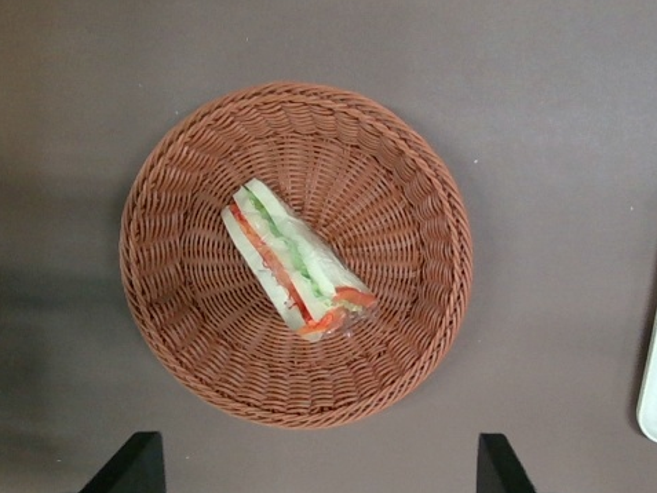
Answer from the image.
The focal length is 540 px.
measured depth of pixel (3,404)	55.2cm
pixel (205,492) camera distance	55.4cm
estimated depth of pixel (214,157)	47.1cm
pixel (205,492) ↔ pixel (638,287) distance	47.7cm
pixel (630,181) → pixel (3,404) length	64.0cm
pixel (360,172) distance from viewpoint	46.4cm
pixel (638,287) depth	47.5cm
